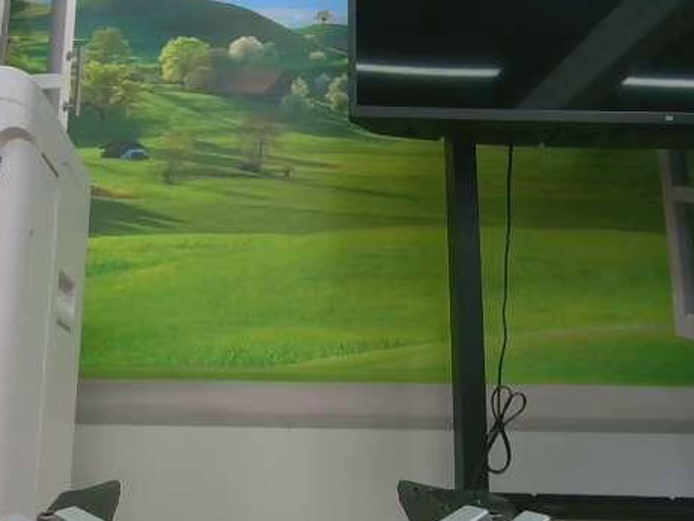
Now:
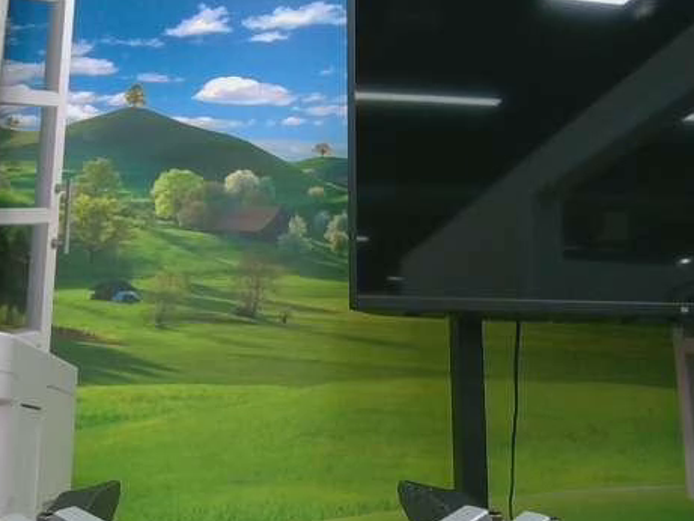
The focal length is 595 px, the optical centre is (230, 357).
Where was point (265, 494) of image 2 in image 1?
[269, 334]
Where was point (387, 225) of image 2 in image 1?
[384, 43]
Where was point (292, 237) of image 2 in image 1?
[295, 97]
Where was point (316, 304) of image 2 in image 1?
[317, 159]
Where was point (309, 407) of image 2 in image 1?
[310, 253]
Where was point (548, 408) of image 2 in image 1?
[541, 253]
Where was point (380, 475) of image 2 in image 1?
[378, 315]
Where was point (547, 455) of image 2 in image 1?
[539, 296]
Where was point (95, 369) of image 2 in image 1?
[106, 221]
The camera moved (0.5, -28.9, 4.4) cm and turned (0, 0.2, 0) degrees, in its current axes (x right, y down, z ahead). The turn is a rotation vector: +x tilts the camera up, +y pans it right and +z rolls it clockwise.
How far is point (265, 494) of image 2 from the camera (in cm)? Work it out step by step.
Same point in image 1: (269, 334)
Lens distortion: small
With the camera's turn undone = (269, 334) rotated by (0, -0.2, 0) degrees = (267, 334)
Parallax in y = 334 - 494 = -160 px
Pixels from centre = 334 - 357 = -23 px
Depth = (focal length * move down - pixels from centre * move ahead) / parallax = (595 * (-28.9) - (-23) * 4.4) / (-160) = (-17195.5 - (-101.2)) / (-160) = -17094.3 / (-160) = 106.8 cm
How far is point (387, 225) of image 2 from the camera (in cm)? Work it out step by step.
Same point in image 1: (384, 43)
Lens distortion: small
With the camera's turn undone = (384, 43) rotated by (0, -0.2, 0) degrees = (382, 43)
Parallax in y = 43 - 225 = -182 px
Pixels from centre = 43 - 357 = -314 px
Depth = (focal length * move down - pixels from centre * move ahead) / parallax = (595 * (-28.9) - (-314) * 4.4) / (-182) = (-17195.5 - (-1381.6)) / (-182) = -15813.9 / (-182) = 86.9 cm
